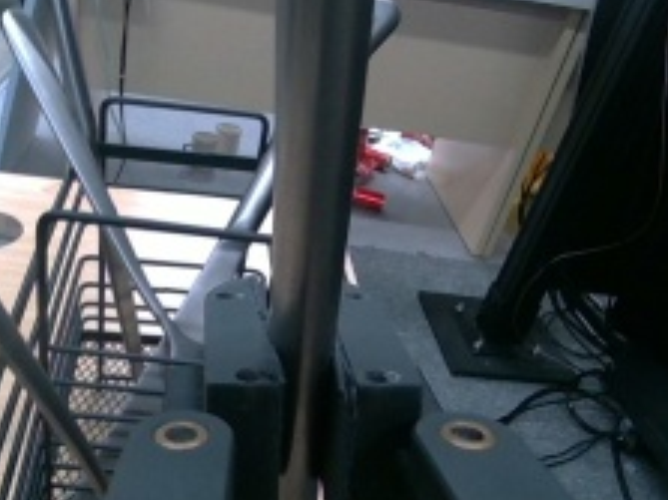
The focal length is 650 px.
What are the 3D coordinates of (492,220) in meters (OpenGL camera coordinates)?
(0.432, 0.080, -1.919)

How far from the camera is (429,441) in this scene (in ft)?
0.237

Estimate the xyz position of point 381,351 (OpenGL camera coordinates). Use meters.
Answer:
(0.006, -0.013, -0.085)

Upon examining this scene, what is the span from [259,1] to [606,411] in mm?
1184

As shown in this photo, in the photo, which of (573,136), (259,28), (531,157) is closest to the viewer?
(573,136)

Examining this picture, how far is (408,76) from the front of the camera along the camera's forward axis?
166.2cm

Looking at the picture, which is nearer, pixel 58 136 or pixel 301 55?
pixel 301 55

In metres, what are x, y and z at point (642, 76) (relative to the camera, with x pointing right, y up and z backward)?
(0.526, 0.298, -1.246)

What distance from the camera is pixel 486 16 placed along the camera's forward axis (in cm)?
161.1

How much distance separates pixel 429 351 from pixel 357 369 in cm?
146.4

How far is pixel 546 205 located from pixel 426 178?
99.0 centimetres

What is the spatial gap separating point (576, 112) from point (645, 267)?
32.8 centimetres

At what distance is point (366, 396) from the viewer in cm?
7.7

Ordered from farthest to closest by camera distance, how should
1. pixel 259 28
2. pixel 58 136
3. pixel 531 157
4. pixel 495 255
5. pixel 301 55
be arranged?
pixel 495 255
pixel 531 157
pixel 259 28
pixel 58 136
pixel 301 55

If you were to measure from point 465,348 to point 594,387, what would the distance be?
11.40 inches

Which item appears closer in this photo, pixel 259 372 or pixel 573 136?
pixel 259 372

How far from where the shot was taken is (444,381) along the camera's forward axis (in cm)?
142.9

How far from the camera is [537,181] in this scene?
6.247 ft

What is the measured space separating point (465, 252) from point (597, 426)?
66.2 centimetres

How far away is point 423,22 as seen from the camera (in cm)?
159.6

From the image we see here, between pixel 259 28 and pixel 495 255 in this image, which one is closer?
pixel 259 28

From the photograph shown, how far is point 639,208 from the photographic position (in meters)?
1.333

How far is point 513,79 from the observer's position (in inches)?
67.19
